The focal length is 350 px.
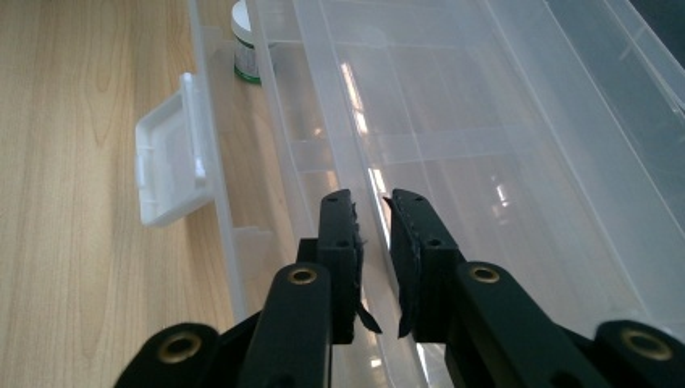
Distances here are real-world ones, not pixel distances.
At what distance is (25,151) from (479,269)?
11.65 inches

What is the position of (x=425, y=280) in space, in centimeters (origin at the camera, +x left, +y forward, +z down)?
(-1.9, 7.9, 1.9)

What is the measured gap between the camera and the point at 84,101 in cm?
26.3

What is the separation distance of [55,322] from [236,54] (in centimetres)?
23.2

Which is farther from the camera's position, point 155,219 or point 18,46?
point 18,46

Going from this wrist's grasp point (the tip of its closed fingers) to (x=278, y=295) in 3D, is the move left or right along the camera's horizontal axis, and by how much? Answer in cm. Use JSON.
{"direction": "left", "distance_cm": 2.1}

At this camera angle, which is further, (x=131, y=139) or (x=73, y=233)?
(x=131, y=139)

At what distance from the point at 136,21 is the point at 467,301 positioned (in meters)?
0.36

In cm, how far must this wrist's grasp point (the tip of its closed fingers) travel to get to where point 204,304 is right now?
16.4

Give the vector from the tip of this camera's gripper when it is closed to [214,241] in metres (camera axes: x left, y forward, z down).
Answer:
(0.098, 0.134, 0.027)

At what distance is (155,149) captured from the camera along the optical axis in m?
0.20

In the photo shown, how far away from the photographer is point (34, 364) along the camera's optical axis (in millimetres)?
191

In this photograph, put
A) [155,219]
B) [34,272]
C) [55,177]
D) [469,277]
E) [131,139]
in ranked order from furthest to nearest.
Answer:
[131,139]
[55,177]
[34,272]
[155,219]
[469,277]

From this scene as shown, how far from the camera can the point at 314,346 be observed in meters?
0.06

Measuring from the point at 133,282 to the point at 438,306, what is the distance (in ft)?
0.69

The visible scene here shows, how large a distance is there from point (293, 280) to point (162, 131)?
16.6 centimetres

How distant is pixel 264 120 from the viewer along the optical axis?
30.1cm

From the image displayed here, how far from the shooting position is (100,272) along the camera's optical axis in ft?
0.72

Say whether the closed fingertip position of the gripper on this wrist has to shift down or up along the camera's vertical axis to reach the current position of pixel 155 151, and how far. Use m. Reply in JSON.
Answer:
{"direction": "up", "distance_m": 0.031}

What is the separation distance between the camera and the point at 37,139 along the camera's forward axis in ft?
0.79

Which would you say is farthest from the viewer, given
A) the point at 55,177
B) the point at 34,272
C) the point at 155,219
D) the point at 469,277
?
the point at 55,177

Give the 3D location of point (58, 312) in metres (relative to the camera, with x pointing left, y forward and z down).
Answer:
(0.165, 0.204, 0.069)

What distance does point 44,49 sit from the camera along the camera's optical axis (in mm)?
271

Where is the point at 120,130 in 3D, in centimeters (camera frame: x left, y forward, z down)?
(16.6, 26.1, -4.8)

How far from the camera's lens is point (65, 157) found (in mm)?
242

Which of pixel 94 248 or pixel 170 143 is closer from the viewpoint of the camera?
pixel 170 143

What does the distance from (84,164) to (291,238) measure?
0.15m
